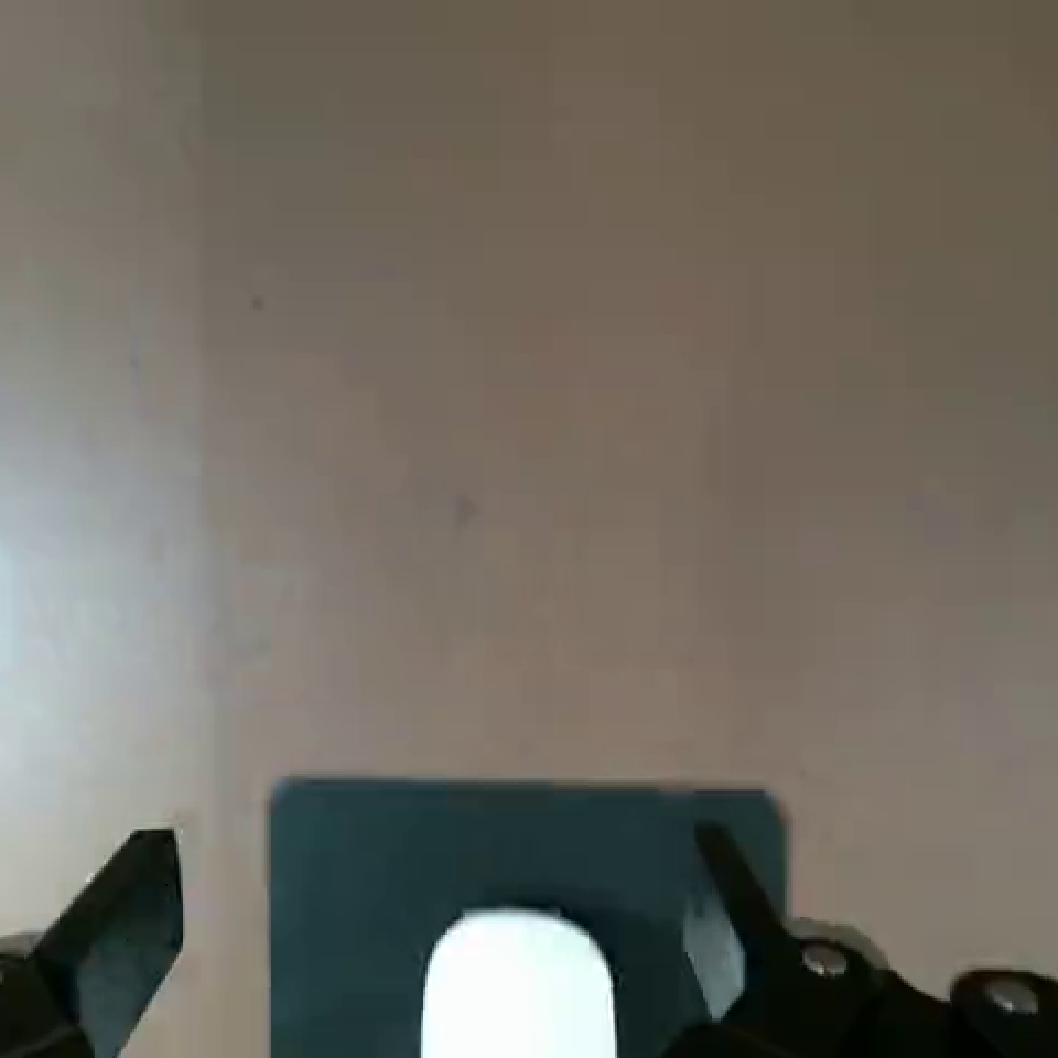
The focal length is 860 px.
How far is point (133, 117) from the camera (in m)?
0.277
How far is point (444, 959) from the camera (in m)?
0.255
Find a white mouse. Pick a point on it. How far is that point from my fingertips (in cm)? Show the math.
Where the fingertips would meet: pixel (438, 831), depth ≈ 15.6 cm
White mouse: pixel (519, 979), depth ≈ 24.9 cm
Forward = object depth - fingertip depth = 24.9 - 15.6 = 9.3 cm
Right of the fingertips ≈ 1.8 cm
Down from the fingertips ≈ 7.7 cm
Total distance = √(forward² + right² + down²) = √(9.3² + 1.8² + 7.7²) = 12.2 cm
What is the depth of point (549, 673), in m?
0.267
